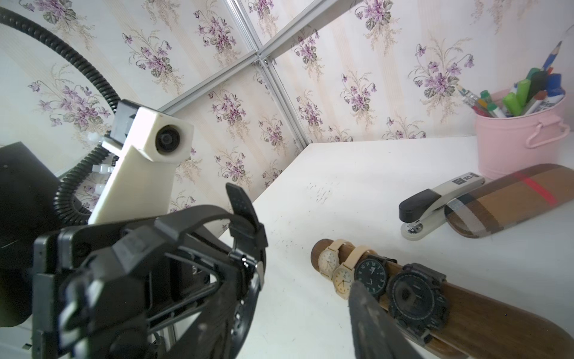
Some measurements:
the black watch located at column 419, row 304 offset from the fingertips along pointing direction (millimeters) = 63
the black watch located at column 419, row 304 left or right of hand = right
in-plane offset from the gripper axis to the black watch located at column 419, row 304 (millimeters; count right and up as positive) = (127, -103)
